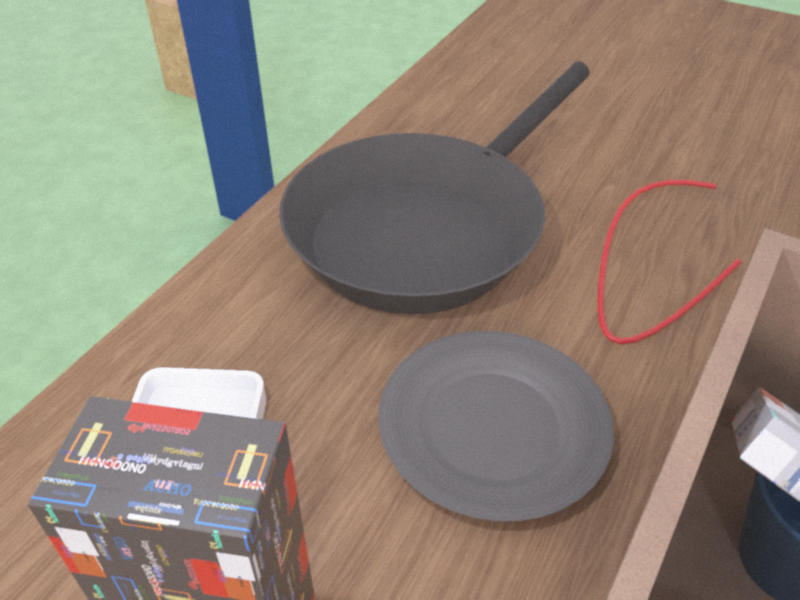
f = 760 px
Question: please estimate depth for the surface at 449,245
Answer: 0.714 metres

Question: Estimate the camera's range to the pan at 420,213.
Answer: 0.748 metres

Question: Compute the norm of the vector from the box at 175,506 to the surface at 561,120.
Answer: 0.694 metres

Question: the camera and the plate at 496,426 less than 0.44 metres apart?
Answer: No

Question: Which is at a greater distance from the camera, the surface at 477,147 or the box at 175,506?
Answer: The surface at 477,147

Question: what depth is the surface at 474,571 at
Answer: 0.488 metres

